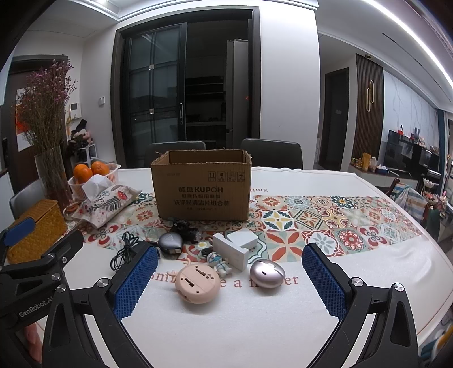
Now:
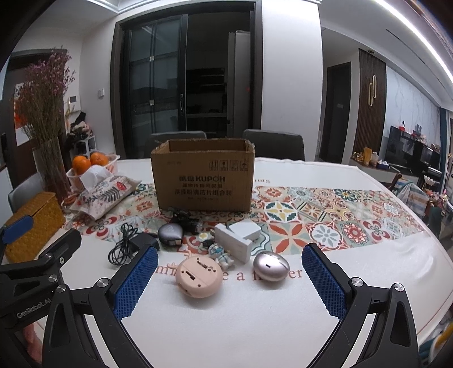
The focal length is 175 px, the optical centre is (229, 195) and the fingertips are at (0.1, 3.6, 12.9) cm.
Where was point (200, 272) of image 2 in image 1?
[198, 279]
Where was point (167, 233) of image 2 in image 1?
[167, 242]
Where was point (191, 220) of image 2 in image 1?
[190, 230]
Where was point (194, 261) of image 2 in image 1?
[192, 269]
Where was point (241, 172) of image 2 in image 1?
[238, 183]
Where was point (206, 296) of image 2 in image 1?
[205, 302]
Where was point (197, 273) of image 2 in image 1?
[196, 280]
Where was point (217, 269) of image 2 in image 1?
[215, 276]
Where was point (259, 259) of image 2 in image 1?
[256, 267]
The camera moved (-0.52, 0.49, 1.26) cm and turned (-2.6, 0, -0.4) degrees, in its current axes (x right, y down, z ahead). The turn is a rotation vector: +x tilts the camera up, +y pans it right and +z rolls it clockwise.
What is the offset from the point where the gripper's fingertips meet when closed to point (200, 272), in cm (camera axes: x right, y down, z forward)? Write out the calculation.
Match in image 1: (198, 279)
Lens distortion: small
Corrected for the turn = (198, 279) rotated by (2.6, 0, 0.4) degrees = (198, 269)
Parallax in y = 269 - 272 = -3 px, too small to triangulate
Depth by eye ≈ 23.2 cm
Right of the camera ≈ -4.2 cm
Down from the camera ≈ 11.2 cm
From the fingertips = (right, down, depth) - fingertips = (-4.2, 11.2, 23.2) - (0.1, 3.6, 12.9) = (-4.3, 7.6, 10.3) cm
If I closed now, would that point be between the fingertips? no
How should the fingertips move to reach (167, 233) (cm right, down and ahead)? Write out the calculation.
Match in image 1: (167, 242)
Lens distortion: small
Corrected for the turn = (167, 242) rotated by (2.6, 0, 0.4) degrees = (167, 233)
Parallax in x = 167 - 167 = 0 px, too small to triangulate
Depth by eye ≈ 31.4 cm
Right of the camera ≈ -11.8 cm
Down from the camera ≈ 7.4 cm
From the fingertips = (right, down, depth) - fingertips = (-11.8, 7.4, 31.4) - (0.1, 3.6, 12.9) = (-11.9, 3.8, 18.5) cm
If I closed now, would that point be between the fingertips? no
